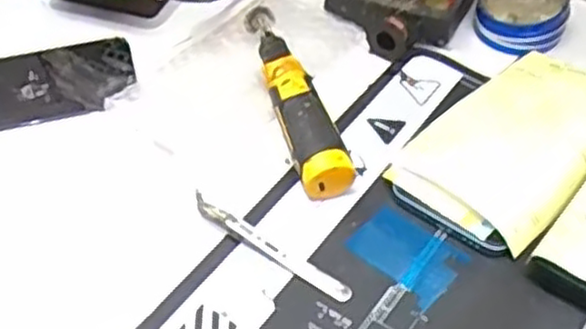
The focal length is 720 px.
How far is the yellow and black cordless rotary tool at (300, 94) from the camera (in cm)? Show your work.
Opposite edges: (258, 5), (336, 197)
Physical span across the view ≈ 13.4 cm
Span in the image = √((336 − 258)² + (197 − 5)²) = 207 px
Depth = focal length × physical span / span in the image = 720 × 13.4 / 207 = 46.6 cm
